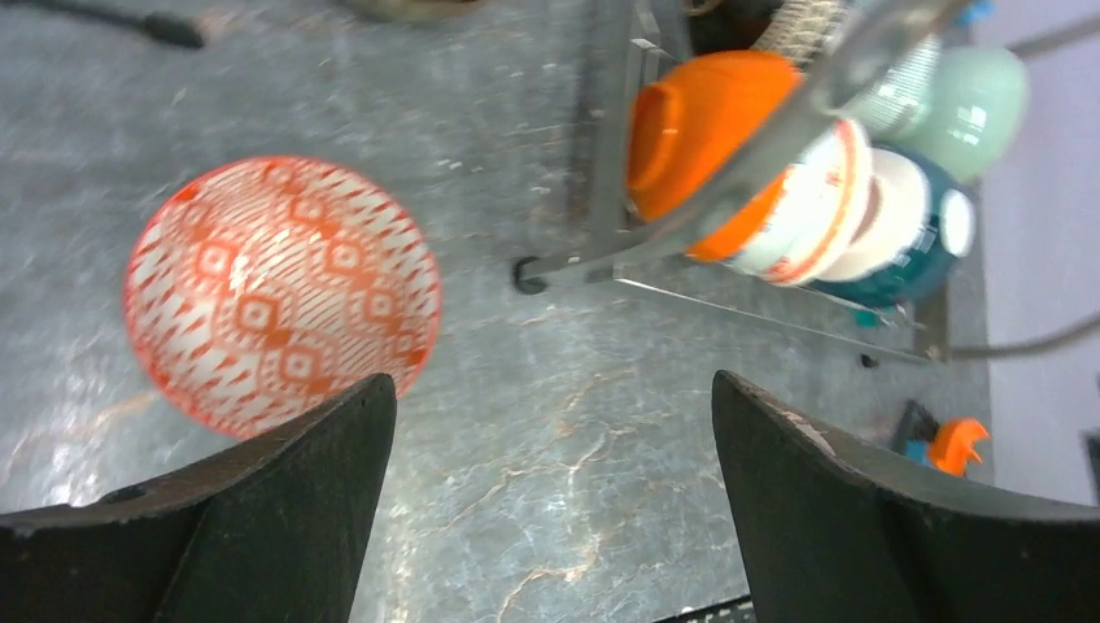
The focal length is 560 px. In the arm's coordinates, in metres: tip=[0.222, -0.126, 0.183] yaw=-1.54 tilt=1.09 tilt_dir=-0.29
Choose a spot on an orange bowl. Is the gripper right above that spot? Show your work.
Orange bowl: at (701, 110)
Spot straight below the gripper: (382, 380)
Offset right in the image ≈ 0.117 m
Offset up in the image ≈ 0.129 m
Image right, in the arm's axes = (cos(yaw), sin(yaw)) = (cos(-1.54), sin(-1.54)) = (0.031, -1.000)
Image up, in the arm's axes = (-sin(yaw), cos(yaw)) = (1.000, 0.031)
Move = offset right × image right + offset up × image up = 0.117 × (0.031, -1.000) + 0.129 × (1.000, 0.031) = (0.133, -0.113) m
Target = tip + move = (0.222, -0.126) + (0.133, -0.113) = (0.355, -0.239) m
Distance to move = √(0.133² + (-0.113)²) = 0.175 m
Lined up (within 0.02 m)? 0.175 ≥ 0.02, so no
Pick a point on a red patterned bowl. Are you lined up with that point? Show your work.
Red patterned bowl: at (284, 297)
Spot straight below the gripper: (382, 380)
Offset right in the image ≈ -0.050 m
Offset up in the image ≈ 0.040 m
Image right, in the arm's axes = (cos(yaw), sin(yaw)) = (cos(-1.54), sin(-1.54)) = (0.031, -1.000)
Image up, in the arm's axes = (-sin(yaw), cos(yaw)) = (1.000, 0.031)
Move = offset right × image right + offset up × image up = -0.050 × (0.031, -1.000) + 0.040 × (1.000, 0.031) = (0.038, 0.051) m
Target = tip + move = (0.222, -0.126) + (0.038, 0.051) = (0.260, -0.075) m
Distance to move = √(0.038² + 0.051²) = 0.064 m
Lined up (within 0.02 m)? 0.064 ≥ 0.02, so no
